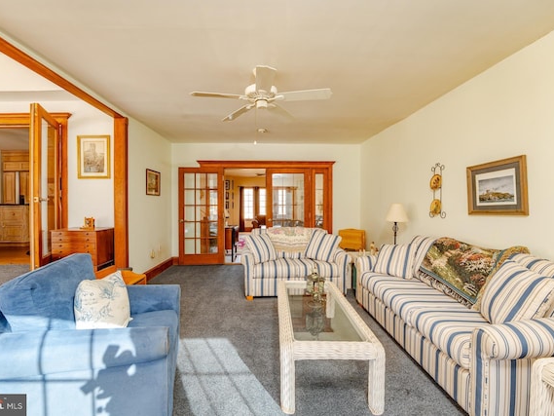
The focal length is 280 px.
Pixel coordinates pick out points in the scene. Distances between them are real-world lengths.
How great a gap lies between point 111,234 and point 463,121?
4450mm

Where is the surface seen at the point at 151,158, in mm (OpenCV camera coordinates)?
(-2131, -841, 4615)

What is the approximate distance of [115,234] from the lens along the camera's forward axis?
364cm

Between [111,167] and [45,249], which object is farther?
[111,167]

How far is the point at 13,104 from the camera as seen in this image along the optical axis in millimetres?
3744

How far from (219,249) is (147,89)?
345cm

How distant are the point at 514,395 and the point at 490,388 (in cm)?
11

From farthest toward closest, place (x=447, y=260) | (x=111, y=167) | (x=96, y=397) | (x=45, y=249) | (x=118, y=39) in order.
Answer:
(x=111, y=167)
(x=45, y=249)
(x=447, y=260)
(x=118, y=39)
(x=96, y=397)

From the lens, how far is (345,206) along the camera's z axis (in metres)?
5.82

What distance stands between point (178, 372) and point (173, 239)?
390 centimetres

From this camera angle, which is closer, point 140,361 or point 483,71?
point 140,361

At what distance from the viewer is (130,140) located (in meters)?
3.92

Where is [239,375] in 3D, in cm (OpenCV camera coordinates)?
(-28, 121, 198)

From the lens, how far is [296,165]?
5.62m

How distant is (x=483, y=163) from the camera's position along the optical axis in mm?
2684

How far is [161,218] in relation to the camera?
5.07m

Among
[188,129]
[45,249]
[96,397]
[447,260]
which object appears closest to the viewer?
[96,397]

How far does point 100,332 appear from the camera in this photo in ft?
4.11

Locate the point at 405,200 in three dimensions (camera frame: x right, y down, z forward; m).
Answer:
(1.86, -0.11, 4.03)

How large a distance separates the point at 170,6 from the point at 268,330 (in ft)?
8.83

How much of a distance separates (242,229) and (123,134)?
7.45 metres

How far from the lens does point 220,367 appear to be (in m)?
2.07

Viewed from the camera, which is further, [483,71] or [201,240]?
[201,240]
